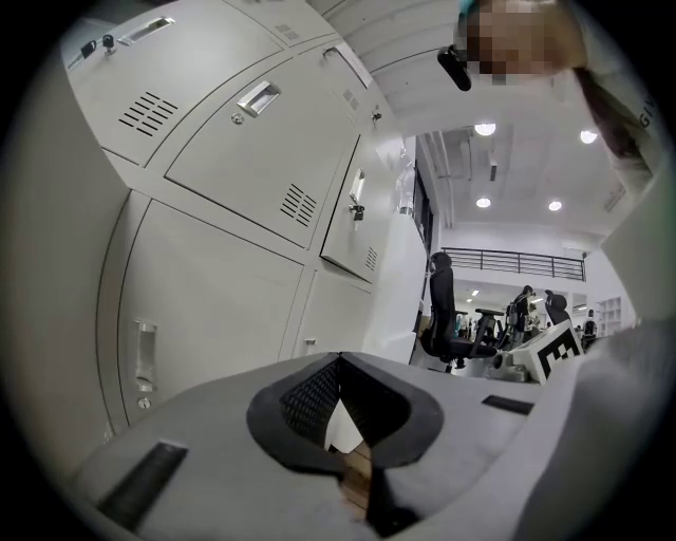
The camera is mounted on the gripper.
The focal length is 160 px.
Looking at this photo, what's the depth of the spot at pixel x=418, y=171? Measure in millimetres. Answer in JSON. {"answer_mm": 3813}
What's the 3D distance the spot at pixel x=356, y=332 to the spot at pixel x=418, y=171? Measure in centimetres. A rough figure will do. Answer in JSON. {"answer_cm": 503}
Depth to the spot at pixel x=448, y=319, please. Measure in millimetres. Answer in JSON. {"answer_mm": 1043}
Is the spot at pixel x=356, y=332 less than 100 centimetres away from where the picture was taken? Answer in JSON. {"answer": true}
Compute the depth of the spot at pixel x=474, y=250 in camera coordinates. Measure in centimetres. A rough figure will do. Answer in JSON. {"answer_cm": 454}
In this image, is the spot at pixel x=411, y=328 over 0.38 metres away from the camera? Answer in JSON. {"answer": true}
